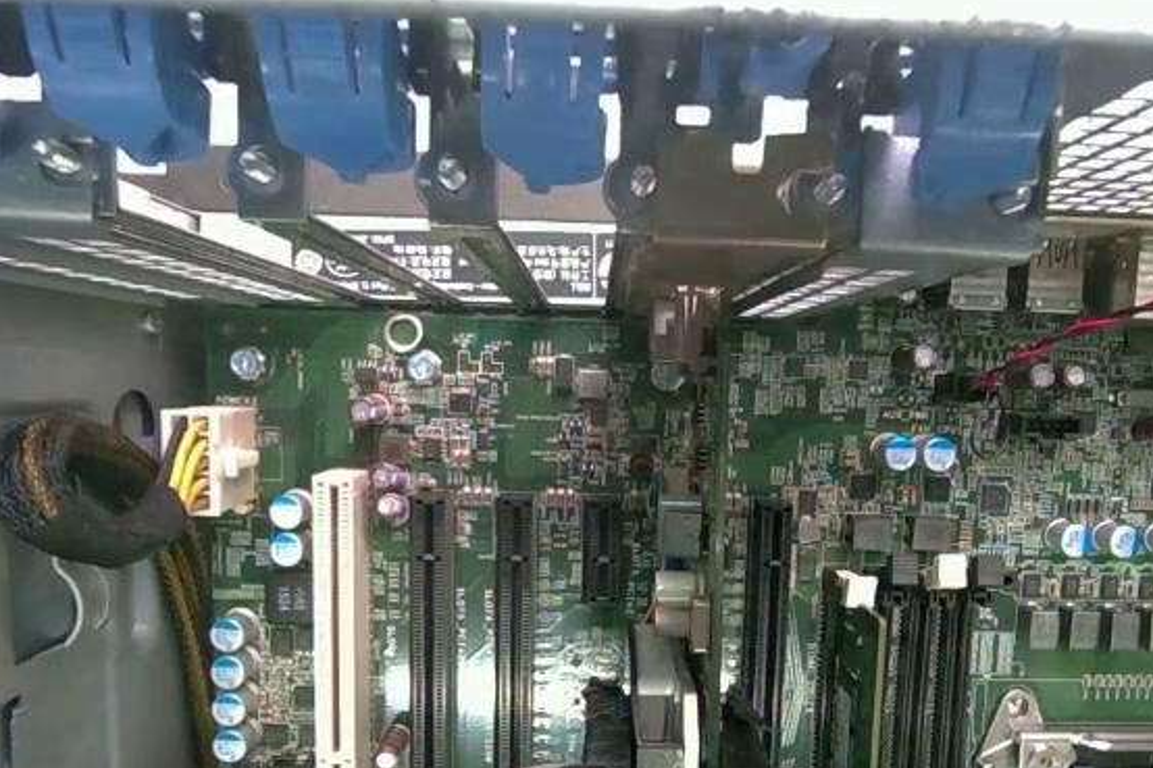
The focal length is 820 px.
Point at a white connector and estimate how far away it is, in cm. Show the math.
Location: (229, 425)
Edge pixels: (206, 405), (216, 517)
Apparent span = sqrt((216 - 206)^2 + (517 - 405)^2) = 112 px
Real span ≈ 2.4 cm
Depth = focal length * real span / apparent span = 820 * 2.4 / 112 = 17.6 cm
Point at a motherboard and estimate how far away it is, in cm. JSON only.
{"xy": [989, 575], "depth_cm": 19.0}
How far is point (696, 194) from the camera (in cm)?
9.0
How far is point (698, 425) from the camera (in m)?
0.200
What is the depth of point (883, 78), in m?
0.080
